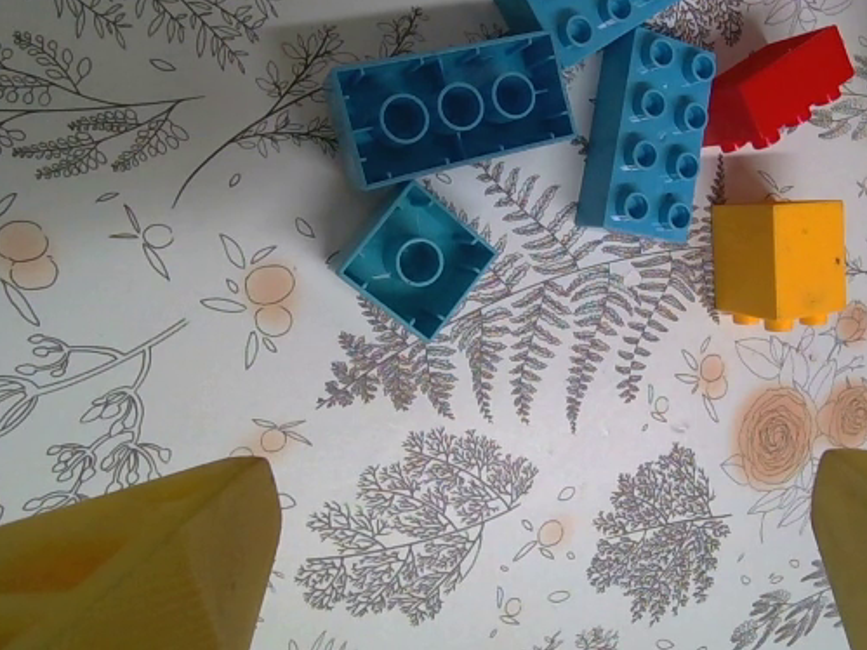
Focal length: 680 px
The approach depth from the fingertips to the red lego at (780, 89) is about 15 cm.
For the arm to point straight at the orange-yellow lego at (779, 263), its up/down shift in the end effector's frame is 3 cm down.
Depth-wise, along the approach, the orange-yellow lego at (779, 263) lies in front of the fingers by 12 cm.
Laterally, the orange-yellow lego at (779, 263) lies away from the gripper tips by 8 cm to the right.
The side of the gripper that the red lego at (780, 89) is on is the right.
